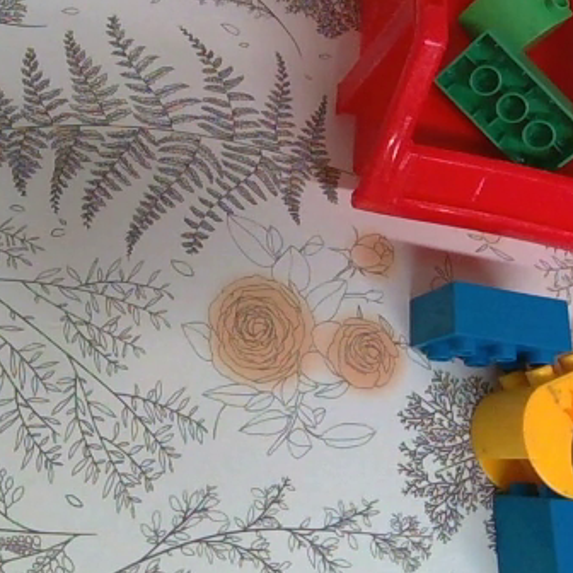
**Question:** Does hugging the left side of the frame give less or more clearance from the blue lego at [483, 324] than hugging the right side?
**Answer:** more

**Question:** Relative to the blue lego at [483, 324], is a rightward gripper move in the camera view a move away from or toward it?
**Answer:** toward

